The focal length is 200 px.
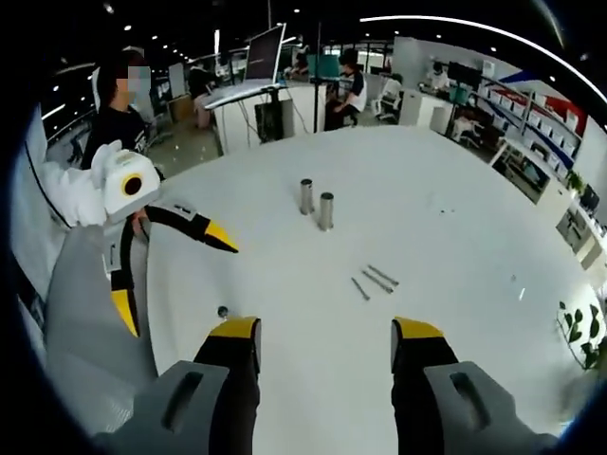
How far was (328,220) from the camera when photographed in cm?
31.7

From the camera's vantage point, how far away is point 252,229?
33.1 cm

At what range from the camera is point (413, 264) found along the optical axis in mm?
283

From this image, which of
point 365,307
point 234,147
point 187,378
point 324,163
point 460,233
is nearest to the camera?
point 187,378

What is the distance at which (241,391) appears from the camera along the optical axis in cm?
5.4

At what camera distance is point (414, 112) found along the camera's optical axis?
2.354m

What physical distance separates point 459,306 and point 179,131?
183.53 inches

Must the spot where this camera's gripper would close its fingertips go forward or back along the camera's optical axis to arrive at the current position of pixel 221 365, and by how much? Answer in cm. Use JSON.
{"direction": "back", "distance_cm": 6.7}

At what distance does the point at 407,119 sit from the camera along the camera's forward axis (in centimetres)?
253.8

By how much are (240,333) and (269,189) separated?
0.360m

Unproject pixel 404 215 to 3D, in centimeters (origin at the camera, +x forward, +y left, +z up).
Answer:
(35.8, -17.0, 3.1)

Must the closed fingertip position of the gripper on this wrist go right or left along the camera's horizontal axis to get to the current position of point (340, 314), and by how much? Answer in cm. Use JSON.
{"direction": "right", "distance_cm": 2.7}

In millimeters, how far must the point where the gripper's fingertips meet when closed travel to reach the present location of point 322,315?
117

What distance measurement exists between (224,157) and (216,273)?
1.303 ft

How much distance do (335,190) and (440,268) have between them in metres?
0.253

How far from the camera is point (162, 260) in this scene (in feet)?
0.925

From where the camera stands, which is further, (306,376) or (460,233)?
(460,233)

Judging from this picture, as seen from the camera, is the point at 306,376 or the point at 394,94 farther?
the point at 394,94

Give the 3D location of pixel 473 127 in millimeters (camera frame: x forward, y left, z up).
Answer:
(2384, -2828, 1872)

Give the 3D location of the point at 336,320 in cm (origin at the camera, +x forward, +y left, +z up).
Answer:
(23.0, -2.6, -10.9)

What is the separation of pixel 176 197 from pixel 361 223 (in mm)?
428

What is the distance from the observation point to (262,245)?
1.015ft

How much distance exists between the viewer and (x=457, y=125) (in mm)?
2452

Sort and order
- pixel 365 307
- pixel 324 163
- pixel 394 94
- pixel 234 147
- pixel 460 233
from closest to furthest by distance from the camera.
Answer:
pixel 365 307
pixel 460 233
pixel 324 163
pixel 234 147
pixel 394 94

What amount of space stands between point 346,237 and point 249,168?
31.4cm

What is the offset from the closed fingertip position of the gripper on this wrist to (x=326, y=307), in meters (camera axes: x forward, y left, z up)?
(0.117, -0.010, -0.034)
